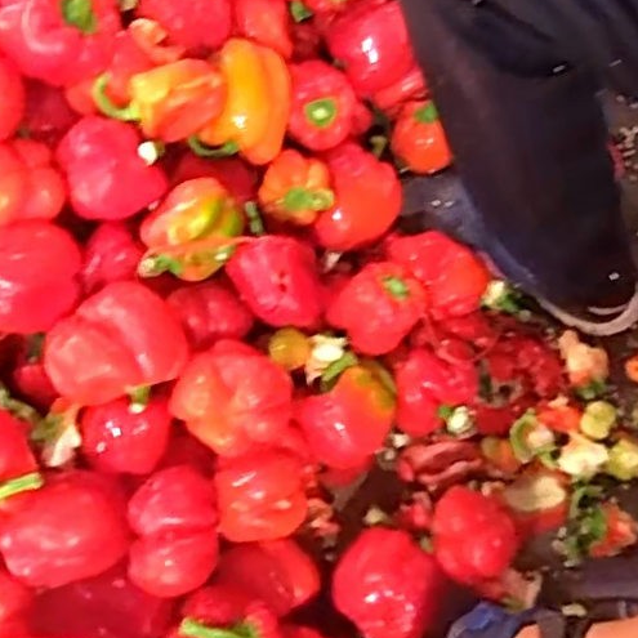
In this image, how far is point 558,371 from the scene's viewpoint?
0.707 m

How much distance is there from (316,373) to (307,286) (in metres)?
0.077

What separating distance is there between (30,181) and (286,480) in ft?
0.920

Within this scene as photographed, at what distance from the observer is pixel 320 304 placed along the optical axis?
2.046ft

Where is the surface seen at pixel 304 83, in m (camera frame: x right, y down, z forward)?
(-0.012, -0.198, 0.664)

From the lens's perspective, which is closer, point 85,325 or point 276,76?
point 85,325

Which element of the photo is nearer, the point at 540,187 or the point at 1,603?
the point at 1,603

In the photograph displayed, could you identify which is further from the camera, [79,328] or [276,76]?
[276,76]

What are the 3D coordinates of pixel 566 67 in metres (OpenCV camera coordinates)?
(0.153, -0.155, 0.484)

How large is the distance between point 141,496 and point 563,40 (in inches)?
16.19

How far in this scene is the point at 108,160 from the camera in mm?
570

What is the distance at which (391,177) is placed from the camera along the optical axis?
2.372 feet

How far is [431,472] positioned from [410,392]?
8.0 centimetres

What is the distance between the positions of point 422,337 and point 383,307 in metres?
0.063

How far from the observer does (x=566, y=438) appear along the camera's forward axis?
2.268 ft

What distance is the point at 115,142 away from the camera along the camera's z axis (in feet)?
1.886

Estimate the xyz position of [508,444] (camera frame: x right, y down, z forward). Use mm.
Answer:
(159, 102, 696)

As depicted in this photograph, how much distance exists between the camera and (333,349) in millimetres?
638

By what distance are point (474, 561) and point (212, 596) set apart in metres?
0.189

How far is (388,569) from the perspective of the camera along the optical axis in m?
0.619

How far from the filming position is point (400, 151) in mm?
763
